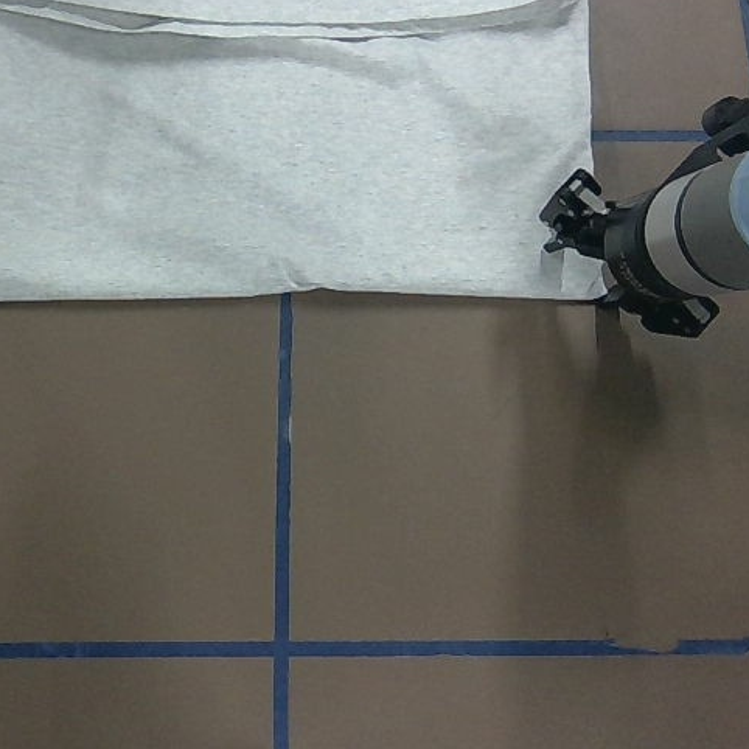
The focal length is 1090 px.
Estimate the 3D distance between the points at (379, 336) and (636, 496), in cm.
22.2
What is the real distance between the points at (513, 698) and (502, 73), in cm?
48.4
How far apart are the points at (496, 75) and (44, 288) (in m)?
0.405
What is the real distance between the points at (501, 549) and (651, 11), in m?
0.480
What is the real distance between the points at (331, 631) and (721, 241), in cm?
38.5
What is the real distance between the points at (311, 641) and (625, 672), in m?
0.219
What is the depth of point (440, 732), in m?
0.738
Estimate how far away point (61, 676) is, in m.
0.752
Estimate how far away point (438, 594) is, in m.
0.769
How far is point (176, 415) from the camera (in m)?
0.819
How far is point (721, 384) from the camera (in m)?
0.826
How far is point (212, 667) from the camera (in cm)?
75.4
